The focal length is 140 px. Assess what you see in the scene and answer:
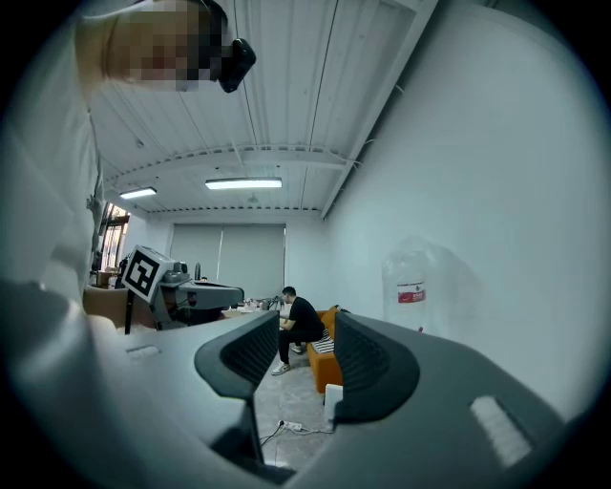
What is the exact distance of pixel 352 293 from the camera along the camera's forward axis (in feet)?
6.25

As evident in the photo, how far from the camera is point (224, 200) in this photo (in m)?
2.89

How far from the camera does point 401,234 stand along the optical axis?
1048mm

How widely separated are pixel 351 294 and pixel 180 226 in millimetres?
4611

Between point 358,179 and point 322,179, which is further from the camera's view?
point 322,179

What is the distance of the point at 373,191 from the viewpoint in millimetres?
1465

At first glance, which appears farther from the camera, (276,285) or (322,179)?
(276,285)

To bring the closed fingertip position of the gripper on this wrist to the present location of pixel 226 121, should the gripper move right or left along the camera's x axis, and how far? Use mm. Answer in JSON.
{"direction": "left", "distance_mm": 837}

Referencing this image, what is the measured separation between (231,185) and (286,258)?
1.94m

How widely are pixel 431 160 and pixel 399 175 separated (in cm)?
34.0

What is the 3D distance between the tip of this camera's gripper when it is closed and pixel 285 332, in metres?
1.74

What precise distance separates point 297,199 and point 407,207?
7.844ft

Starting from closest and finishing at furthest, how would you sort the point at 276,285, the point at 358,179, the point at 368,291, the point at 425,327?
the point at 425,327 < the point at 368,291 < the point at 358,179 < the point at 276,285

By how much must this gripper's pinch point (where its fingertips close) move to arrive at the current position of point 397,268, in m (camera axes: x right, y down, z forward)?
(0.474, 0.096, 0.575)

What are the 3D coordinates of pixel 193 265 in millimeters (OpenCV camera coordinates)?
(-2955, 656, 3097)

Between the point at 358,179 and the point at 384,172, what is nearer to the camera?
the point at 384,172

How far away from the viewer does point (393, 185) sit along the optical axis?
3.678ft

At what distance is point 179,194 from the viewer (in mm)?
2434

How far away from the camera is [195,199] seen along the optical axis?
8.870ft

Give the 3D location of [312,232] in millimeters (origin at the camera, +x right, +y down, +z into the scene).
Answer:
(96, -191, 3466)

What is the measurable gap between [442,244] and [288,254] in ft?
9.54

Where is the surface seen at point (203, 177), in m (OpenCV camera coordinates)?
(-1.817, -1.098, 2.064)

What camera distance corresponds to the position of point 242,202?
308.9cm

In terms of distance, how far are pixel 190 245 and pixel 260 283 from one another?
219.2 cm

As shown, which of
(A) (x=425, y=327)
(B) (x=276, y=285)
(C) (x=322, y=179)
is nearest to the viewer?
(A) (x=425, y=327)

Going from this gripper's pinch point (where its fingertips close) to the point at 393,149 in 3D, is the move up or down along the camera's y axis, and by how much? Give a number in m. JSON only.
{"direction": "up", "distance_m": 0.869}

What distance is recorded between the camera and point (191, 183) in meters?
2.17
